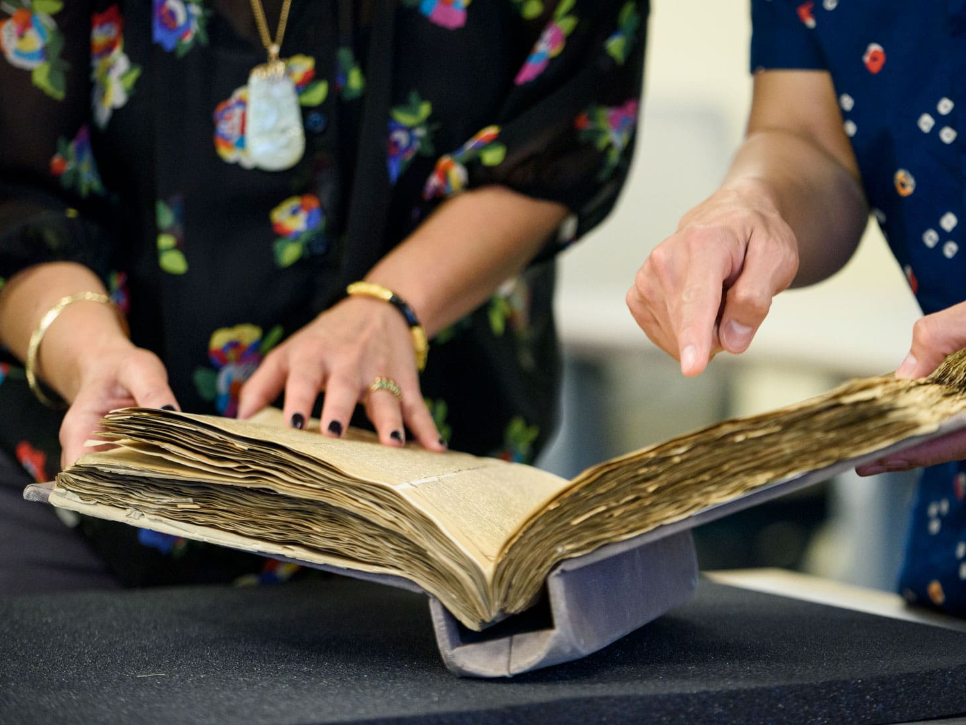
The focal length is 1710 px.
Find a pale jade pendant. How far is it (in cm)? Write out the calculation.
Position in the image: (273, 119)
Edges: (269, 63), (277, 171)
Size in the image = sqrt((277 - 269)^2 + (171 - 63)^2) = 108 px
Physical size: about 6.5 cm
Distance = focal length * physical size / size in the image = 1710 * 6.5 / 108 = 102.9 cm
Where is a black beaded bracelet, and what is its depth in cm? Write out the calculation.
Position in the image: (403, 310)
Edges: (366, 282), (426, 364)
Size in the image = sqrt((426 - 366)^2 + (364 - 282)^2) = 102 px
Physical size: about 5.8 cm
Distance = focal length * physical size / size in the image = 1710 * 5.8 / 102 = 97.2 cm
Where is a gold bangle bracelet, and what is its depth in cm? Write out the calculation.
Position in the image: (42, 333)
Edges: (29, 389), (89, 291)
Size in the image = sqrt((89 - 29)^2 + (389 - 291)^2) = 115 px
Physical size: about 6.3 cm
Distance = focal length * physical size / size in the image = 1710 * 6.3 / 115 = 93.7 cm
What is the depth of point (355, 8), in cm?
105.2
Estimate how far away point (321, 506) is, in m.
0.717
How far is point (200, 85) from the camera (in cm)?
102.3
